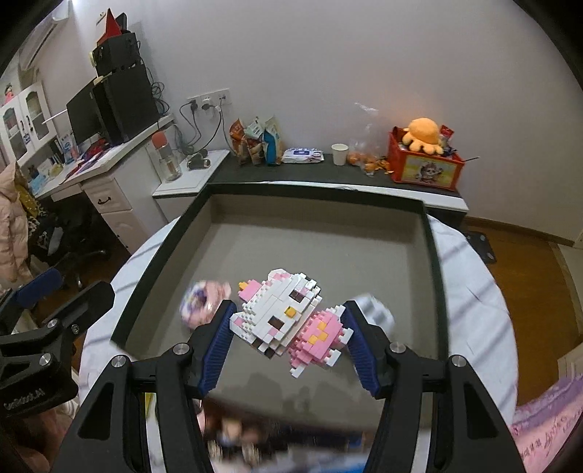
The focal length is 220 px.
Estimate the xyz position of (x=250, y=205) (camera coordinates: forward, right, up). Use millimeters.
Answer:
(294, -49, 58)

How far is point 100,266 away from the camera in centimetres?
128.8

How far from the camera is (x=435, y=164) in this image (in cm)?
75.3

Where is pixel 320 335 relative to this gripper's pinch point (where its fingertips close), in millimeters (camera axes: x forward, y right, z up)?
(-39, 13, 0)

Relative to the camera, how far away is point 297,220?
28.8cm

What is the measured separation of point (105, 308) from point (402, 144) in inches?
41.62

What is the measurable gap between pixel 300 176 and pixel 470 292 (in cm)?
84.4

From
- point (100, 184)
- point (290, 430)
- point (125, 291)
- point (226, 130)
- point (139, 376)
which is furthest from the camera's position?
point (226, 130)

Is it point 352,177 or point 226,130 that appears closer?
point 352,177

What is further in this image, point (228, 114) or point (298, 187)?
point (228, 114)

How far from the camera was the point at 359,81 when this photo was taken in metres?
0.746

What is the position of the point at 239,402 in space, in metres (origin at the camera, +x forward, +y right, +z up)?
(0.162, -0.042, -0.135)

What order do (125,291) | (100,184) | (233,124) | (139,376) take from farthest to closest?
1. (233,124)
2. (100,184)
3. (125,291)
4. (139,376)

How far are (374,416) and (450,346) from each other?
10.5cm

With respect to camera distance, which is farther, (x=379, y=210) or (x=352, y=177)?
(x=352, y=177)

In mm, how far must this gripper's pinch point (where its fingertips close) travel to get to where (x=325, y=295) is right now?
104

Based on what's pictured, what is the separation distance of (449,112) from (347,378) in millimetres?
1192

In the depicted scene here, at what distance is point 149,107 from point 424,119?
1309mm

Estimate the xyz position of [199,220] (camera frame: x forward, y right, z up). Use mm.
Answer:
(282, -117, 38)

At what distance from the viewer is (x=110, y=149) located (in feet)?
2.545

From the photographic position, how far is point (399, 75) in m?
0.671

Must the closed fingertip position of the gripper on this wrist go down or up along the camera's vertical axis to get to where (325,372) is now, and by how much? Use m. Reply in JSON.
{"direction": "down", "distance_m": 0.072}

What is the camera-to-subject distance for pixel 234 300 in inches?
9.17

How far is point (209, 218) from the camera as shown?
30.3 cm

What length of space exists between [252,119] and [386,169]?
0.699m

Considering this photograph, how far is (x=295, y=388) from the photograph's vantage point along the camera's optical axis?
0.553 ft

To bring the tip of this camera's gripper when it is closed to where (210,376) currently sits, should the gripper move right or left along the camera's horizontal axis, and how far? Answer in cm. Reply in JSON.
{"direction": "left", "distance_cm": 3.0}
